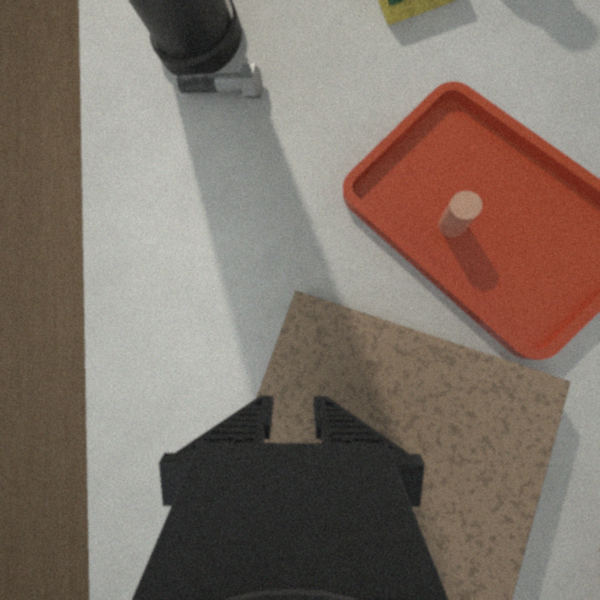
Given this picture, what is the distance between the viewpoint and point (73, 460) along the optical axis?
3.620ft

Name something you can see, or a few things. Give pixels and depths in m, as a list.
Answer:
- cylinder [460, 213]: 0.251 m
- bolt [224, 83]: 0.327 m
- box [435, 416]: 0.240 m
- tray [516, 231]: 0.279 m

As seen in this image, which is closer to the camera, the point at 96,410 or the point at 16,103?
the point at 96,410

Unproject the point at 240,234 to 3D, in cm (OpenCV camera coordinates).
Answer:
(-5.4, -5.9, 31.9)

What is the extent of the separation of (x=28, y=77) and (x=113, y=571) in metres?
1.808

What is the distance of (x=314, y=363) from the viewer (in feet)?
0.846

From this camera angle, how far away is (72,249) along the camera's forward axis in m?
1.232

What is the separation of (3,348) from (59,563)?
70.0 centimetres

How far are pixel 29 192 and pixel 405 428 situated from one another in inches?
62.13

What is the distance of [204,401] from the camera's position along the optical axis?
0.299m

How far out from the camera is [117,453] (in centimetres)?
30.3

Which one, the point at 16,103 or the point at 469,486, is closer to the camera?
the point at 469,486

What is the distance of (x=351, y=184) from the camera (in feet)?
0.968

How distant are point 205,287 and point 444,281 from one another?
0.200m

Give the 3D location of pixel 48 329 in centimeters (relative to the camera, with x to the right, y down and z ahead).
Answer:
(-84.6, 9.9, 119.4)

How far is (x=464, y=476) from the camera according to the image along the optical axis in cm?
23.1

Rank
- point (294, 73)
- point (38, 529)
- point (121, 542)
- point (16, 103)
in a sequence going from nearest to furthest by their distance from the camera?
point (121, 542) < point (294, 73) < point (38, 529) < point (16, 103)

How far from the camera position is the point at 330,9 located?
0.344 m
